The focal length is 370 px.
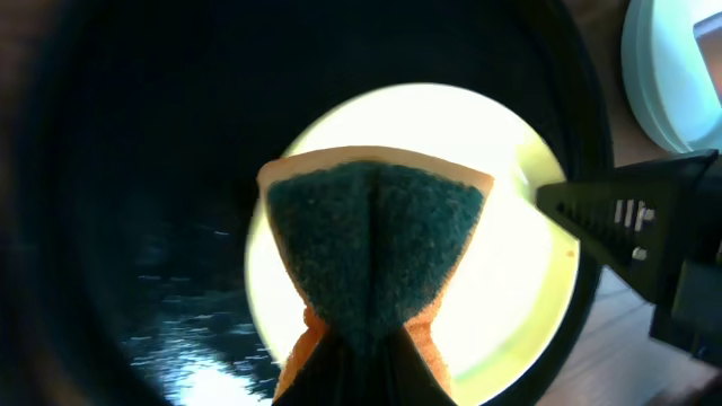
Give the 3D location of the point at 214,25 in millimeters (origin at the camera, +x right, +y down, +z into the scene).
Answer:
(-74, -89, 182)

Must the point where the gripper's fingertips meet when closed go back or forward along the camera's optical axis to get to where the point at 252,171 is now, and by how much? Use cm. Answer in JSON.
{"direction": "forward", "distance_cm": 9.7}

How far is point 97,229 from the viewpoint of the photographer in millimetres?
165

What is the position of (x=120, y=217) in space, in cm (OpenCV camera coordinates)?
(-11.3, 0.6, 16.9)

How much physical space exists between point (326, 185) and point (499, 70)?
218 mm

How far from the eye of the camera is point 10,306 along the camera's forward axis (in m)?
0.146

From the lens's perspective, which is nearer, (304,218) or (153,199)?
(304,218)

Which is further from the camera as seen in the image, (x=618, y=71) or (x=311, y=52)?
(x=618, y=71)

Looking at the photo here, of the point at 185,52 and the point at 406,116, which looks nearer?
the point at 185,52

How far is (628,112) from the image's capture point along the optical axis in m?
0.314

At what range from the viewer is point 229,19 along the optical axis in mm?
184

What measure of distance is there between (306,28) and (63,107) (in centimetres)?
12.0

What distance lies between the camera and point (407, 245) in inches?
3.28

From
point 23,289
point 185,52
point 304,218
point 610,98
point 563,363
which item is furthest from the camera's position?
point 610,98

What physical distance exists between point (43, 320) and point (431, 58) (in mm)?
241

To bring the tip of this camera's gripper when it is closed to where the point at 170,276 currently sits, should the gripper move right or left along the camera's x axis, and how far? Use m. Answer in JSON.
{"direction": "left", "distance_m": 0.094}

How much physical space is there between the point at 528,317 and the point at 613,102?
0.196 meters

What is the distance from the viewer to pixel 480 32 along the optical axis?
0.246m

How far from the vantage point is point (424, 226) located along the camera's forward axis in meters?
0.084

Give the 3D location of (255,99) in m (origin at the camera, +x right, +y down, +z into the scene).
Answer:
(-0.057, -0.054, 0.191)

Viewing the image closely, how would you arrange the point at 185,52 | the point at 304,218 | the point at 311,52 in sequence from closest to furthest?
the point at 304,218
the point at 185,52
the point at 311,52

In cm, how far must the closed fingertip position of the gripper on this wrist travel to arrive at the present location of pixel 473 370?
18.8

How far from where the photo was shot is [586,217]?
0.638 ft

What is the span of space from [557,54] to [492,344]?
8.44 inches

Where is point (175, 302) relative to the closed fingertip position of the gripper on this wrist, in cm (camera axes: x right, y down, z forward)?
(-9.2, 1.5, 8.5)

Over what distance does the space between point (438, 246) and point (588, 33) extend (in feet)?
0.984

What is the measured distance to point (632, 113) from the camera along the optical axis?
31.5 cm
